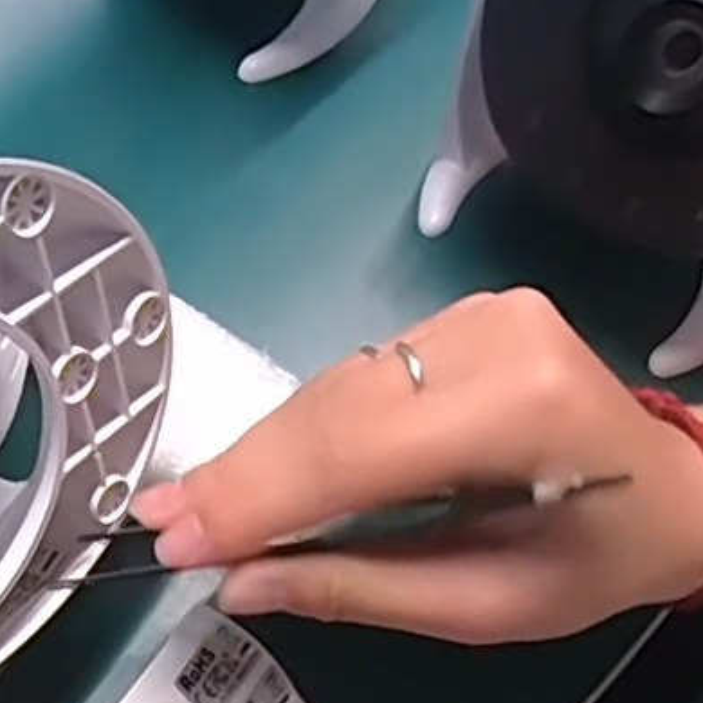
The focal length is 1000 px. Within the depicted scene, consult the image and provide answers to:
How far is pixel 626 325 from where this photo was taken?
337mm

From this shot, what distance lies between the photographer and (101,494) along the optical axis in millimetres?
232

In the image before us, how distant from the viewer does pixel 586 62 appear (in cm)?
28.1

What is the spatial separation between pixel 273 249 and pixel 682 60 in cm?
13.4

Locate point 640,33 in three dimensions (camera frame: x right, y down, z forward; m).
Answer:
(0.066, -0.072, 0.261)

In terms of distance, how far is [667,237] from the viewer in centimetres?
29.4

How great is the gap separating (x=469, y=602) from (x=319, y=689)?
0.08 m

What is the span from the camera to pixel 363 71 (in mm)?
382

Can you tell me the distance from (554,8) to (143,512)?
0.17m

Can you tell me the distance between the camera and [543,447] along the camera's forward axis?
0.656 ft

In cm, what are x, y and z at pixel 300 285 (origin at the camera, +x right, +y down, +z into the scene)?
(-1.8, -2.0, 34.0)

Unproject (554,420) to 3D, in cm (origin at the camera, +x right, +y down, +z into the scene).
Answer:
(3.9, 1.4, 20.1)

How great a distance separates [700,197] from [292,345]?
0.12 meters

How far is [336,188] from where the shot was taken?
0.35 m

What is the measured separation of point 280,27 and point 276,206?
0.225 ft

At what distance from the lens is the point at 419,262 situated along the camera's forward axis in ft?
1.13

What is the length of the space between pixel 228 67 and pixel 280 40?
2.0 centimetres

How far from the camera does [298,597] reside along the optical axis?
0.21 metres
